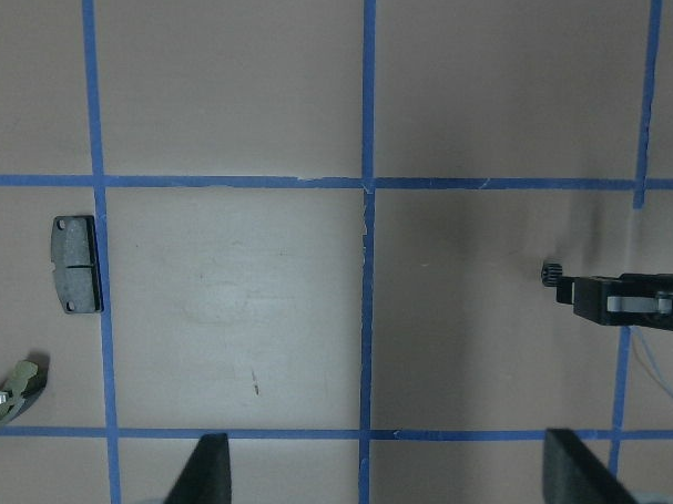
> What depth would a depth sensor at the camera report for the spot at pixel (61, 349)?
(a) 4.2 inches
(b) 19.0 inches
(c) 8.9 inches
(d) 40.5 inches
b
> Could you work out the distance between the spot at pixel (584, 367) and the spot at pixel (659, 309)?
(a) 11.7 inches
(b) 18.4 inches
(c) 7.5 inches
c
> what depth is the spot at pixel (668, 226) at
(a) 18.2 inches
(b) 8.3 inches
a
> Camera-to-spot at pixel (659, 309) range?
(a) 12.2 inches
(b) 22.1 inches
a
